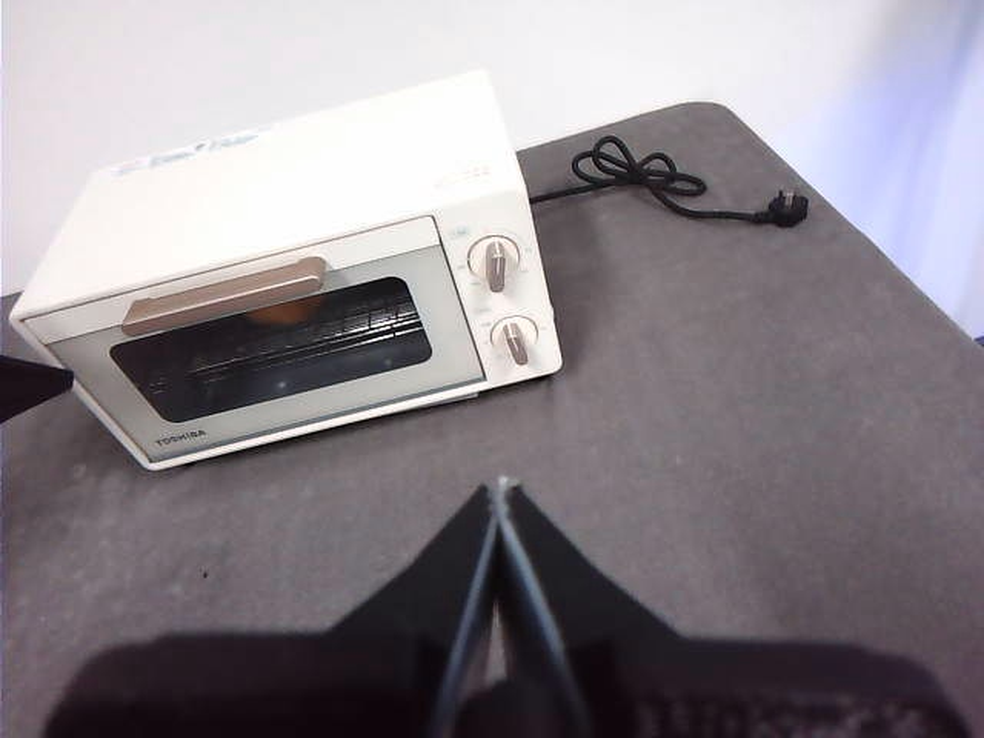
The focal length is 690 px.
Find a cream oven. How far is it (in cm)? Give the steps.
Location: (323, 269)
Edges: (32, 344), (531, 219)
Apparent size = sqrt((531 - 32)**2 + (344 - 219)**2) = 514 px
Real size ~ 35.5 cm
Depth = focal length * real size / apparent size = 690 * 35.5 / 514 = 47.7 cm
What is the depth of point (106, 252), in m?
0.502
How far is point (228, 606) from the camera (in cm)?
50.6
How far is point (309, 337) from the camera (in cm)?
52.5
